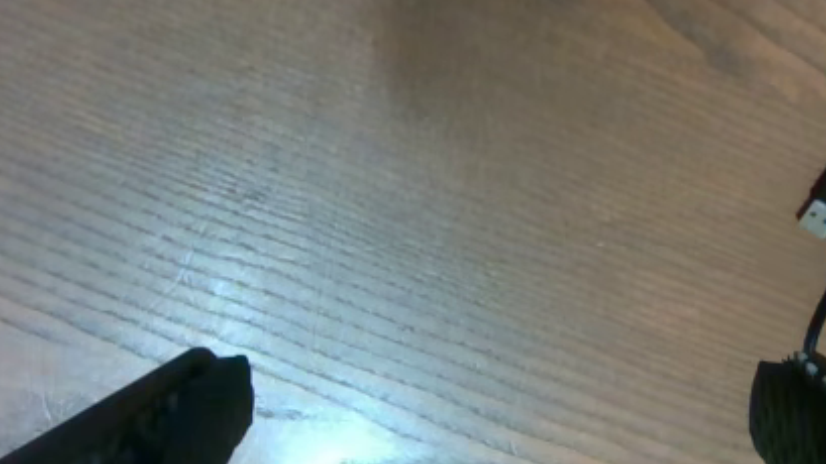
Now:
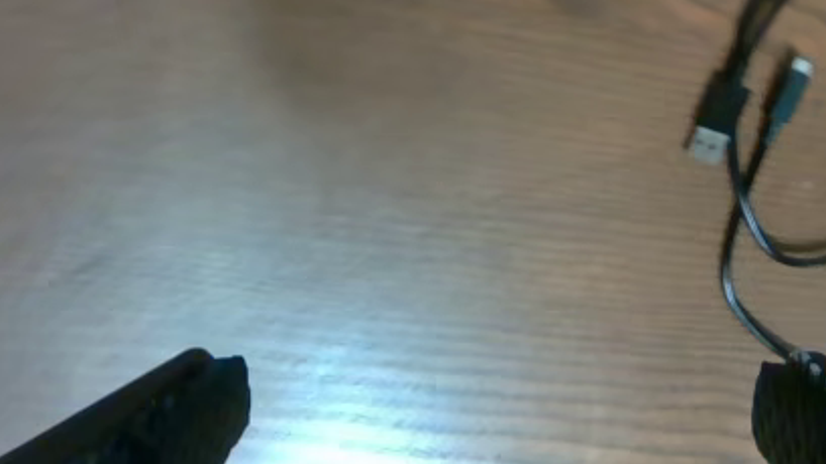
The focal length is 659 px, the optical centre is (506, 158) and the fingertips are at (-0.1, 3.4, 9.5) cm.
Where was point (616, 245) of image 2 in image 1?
[714, 293]
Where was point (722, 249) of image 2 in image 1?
[812, 322]
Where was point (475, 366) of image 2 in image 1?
[559, 374]
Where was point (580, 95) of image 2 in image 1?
[712, 145]
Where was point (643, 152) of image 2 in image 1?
[757, 211]
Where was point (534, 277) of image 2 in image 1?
[633, 304]
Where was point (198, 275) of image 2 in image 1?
[342, 225]
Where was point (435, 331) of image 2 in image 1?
[532, 332]
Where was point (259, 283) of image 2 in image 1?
[390, 246]
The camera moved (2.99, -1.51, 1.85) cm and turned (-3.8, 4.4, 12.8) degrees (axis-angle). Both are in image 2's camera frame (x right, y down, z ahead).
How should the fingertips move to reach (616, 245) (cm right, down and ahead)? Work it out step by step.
In image 1: (714, 293)
Lens distortion: small
With the camera's turn undone = (714, 293) rotated by (3.8, -4.4, -12.8) degrees = (677, 204)
Parallax in x = 677 − 616 = 61 px
Pixels from centre = 677 − 506 = 171 px
Depth = (focal length × move right − pixels from centre × move ahead) / parallax = (659 × 2.99 − 171 × 1.85) / 61 = (1970.41 − 316.35) / 61 = 1654.06 / 61 = 27.1 cm
Right of the camera = (x − centre x) × depth / focal length = (616 − 506) × 27.1 / 659 = 4.5 cm
Down from the camera = (y − centre y) × depth / focal length = (245 − 158) × 27.1 / 659 = 3.6 cm
From the fingertips = (right, down, depth) − fingertips = (4.5, 3.6, 27.1) − (-0.1, 3.4, 9.5) = (4.6, 0.2, 17.6) cm
Would closing now pinch that exact spot? no
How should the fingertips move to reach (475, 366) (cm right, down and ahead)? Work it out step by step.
In image 1: (559, 374)
Lens distortion: small
With the camera's turn undone = (559, 374) rotated by (3.8, -4.4, -12.8) degrees = (549, 315)
Parallax in x = 549 − 475 = 74 px
Pixels from centre = 549 − 506 = 43 px
Depth = (focal length × move right − pixels from centre × move ahead) / parallax = (659 × 2.99 − 43 × 1.85) / 74 = (1970.41 − 79.55) / 74 = 1890.86 / 74 = 25.6 cm
Right of the camera = (x − centre x) × depth / focal length = (475 − 506) × 25.6 / 659 = -1.2 cm
Down from the camera = (y − centre y) × depth / focal length = (366 − 158) × 25.6 / 659 = 8.1 cm
From the fingertips = (right, down, depth) − fingertips = (-1.2, 8.1, 25.6) − (-0.1, 3.4, 9.5) = (-1.1, 4.7, 16.1) cm
Would closing now pinch that exact spot? no
